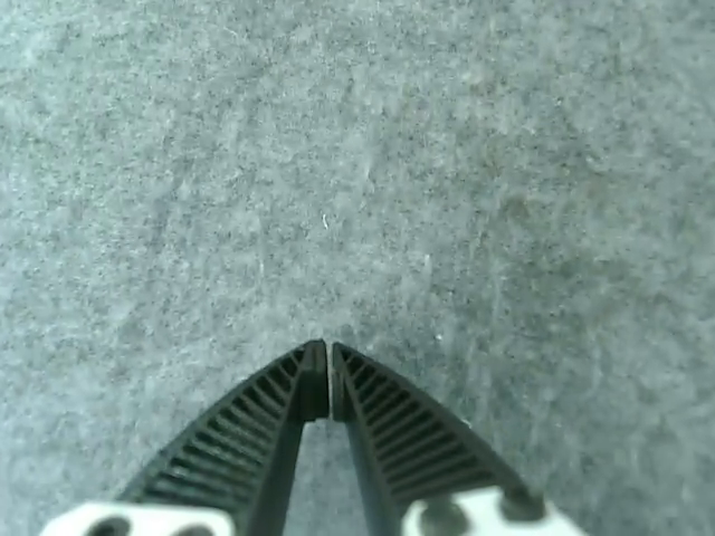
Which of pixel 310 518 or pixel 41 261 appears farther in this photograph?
pixel 41 261

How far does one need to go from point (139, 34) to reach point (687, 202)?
204mm

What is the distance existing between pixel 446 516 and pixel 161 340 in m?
0.112

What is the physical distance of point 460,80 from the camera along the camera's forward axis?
18.4cm

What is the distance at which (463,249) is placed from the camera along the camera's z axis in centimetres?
16.6

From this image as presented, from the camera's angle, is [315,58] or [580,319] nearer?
[580,319]

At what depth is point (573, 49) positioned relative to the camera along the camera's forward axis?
0.619 ft

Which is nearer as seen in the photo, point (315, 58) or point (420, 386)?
point (420, 386)

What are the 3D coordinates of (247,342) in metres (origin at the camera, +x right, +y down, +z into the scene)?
(-0.034, 0.023, 0.156)

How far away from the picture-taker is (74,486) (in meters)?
0.144

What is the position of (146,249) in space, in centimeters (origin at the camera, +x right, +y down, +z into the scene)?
(-6.8, -0.6, 16.5)

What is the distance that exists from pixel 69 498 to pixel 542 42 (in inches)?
8.57

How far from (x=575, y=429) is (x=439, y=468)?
8.4 centimetres

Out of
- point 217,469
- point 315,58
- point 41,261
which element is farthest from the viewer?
point 315,58

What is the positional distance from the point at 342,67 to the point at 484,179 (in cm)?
6.6

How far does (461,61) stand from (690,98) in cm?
8.4

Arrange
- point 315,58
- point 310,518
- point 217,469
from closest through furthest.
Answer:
point 217,469
point 310,518
point 315,58

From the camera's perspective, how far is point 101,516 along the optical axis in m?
0.071

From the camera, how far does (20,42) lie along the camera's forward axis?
186 millimetres

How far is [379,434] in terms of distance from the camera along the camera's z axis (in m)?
0.096

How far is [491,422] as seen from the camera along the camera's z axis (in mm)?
150

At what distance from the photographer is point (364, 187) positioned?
0.172 m

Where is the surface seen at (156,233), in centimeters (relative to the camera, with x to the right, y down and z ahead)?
(-6.5, -1.1, 16.6)
